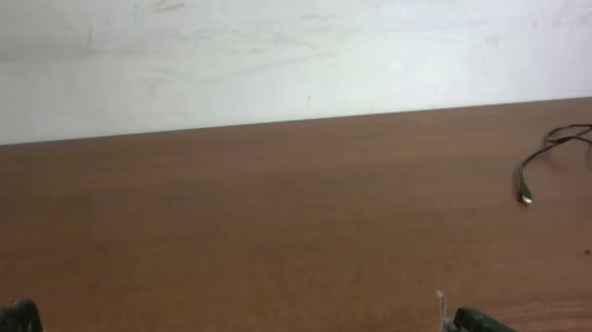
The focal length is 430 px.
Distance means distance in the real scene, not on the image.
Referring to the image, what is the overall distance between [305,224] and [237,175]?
0.122 metres

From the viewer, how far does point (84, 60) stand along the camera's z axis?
54.7cm

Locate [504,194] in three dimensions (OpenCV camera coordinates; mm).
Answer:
(215, 30, 462)

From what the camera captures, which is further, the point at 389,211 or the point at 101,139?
the point at 101,139

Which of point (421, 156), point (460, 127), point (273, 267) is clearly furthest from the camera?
point (460, 127)

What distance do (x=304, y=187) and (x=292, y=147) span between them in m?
0.104

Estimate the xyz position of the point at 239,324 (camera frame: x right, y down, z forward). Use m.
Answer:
(-0.042, 0.115, 0.302)

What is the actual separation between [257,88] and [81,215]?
0.980ft

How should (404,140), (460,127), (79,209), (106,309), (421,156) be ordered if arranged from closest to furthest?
(106,309), (79,209), (421,156), (404,140), (460,127)

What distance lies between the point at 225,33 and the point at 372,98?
0.236m

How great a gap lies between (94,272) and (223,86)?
0.332 meters

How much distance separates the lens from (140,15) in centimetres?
53.5

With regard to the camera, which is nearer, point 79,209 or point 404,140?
point 79,209

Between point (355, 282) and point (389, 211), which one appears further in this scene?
point (389, 211)

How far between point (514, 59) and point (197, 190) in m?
0.508

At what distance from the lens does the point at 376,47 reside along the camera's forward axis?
2.017 ft

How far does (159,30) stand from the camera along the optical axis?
548mm

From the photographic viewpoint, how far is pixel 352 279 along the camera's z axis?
347mm

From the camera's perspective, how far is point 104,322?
0.986ft

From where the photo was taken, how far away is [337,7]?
578 millimetres

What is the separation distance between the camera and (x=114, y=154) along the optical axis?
544mm

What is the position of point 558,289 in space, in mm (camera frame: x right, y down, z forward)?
(199, 95, 341)

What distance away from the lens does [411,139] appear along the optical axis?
1.902 ft
